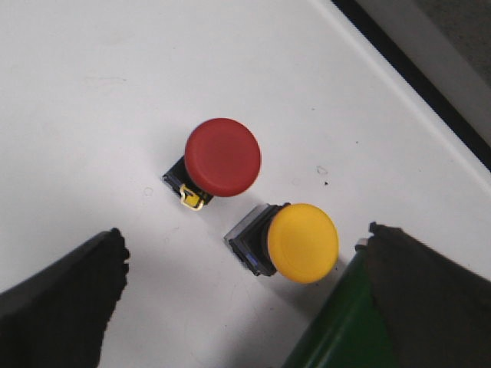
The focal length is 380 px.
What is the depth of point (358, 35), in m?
0.316
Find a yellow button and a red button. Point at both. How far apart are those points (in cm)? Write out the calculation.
Yellow button: at (302, 234), depth ≈ 18.7 cm
Red button: at (222, 155), depth ≈ 18.0 cm
Offset across the image ≈ 5.5 cm
Depth offset = 18.7 - 18.0 = 0.7 cm
Distance = √(offset across the image² + depth offset²) = √(5.5² + 0.7²) = 5.5 cm
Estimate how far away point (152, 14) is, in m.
0.259
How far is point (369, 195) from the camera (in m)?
0.294
